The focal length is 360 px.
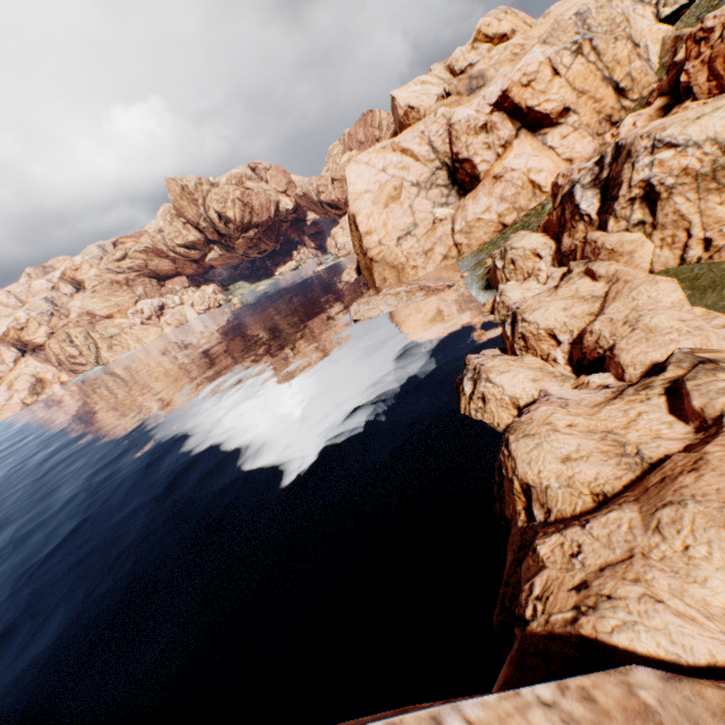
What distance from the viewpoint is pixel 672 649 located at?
5500 millimetres

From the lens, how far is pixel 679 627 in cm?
570

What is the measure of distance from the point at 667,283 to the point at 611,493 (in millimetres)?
12682

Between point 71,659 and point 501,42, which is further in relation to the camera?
point 501,42

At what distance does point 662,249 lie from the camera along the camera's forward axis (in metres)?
20.7

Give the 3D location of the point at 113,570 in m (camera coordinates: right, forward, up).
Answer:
(-14.57, 21.23, -12.18)

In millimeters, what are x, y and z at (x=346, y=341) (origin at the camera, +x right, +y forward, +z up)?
(-1855, 40938, 2367)

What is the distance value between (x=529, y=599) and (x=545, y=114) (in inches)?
2372

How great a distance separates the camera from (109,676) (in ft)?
49.3

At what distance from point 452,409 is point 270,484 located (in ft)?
39.6

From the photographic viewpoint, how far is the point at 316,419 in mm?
27406

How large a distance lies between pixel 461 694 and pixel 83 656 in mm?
17299

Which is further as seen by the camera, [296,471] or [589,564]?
[296,471]

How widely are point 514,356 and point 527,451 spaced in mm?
12495

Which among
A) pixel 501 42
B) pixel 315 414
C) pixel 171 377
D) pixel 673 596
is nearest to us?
pixel 673 596

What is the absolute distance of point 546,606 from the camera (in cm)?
703

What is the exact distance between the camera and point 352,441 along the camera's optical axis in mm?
22922

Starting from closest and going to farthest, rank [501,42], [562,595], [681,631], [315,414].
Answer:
1. [681,631]
2. [562,595]
3. [315,414]
4. [501,42]

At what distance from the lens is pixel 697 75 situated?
3700 centimetres

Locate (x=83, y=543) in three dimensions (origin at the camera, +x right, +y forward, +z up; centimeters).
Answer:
(-1956, 2539, -1266)

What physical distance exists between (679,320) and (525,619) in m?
14.0

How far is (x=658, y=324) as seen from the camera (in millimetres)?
14812

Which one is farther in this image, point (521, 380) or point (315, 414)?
point (315, 414)
